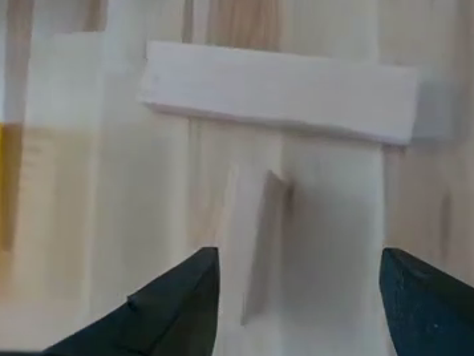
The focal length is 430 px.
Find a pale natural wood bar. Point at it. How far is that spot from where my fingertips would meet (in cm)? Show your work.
Where the fingertips would meet: pixel (308, 270), depth ≈ 11.0 cm
Pale natural wood bar: pixel (279, 92), depth ≈ 18.5 cm
Ahead = object depth − fingertip depth = 18.5 − 11.0 = 7.5 cm
Right of the fingertips ≈ -0.6 cm
Down from the fingertips ≈ -6.3 cm
Distance = √(ahead² + right² + down²) = √(7.5² + (-0.6)² + (-6.3)²) = 9.8 cm
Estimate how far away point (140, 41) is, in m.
0.215
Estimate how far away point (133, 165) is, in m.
0.206
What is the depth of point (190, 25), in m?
0.212
